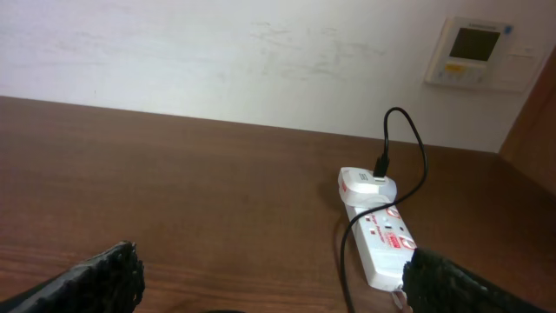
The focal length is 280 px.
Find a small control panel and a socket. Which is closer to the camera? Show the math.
Small control panel: pixel (473, 52), depth ≈ 55.9 cm
Socket: pixel (381, 239), depth ≈ 32.0 cm
Compare the depths: 32.0 < 55.9
Closer to the camera: socket
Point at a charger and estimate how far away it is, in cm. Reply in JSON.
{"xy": [367, 185], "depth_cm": 36.1}
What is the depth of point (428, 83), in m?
0.593
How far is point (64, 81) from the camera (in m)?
0.582
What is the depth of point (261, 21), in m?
0.532
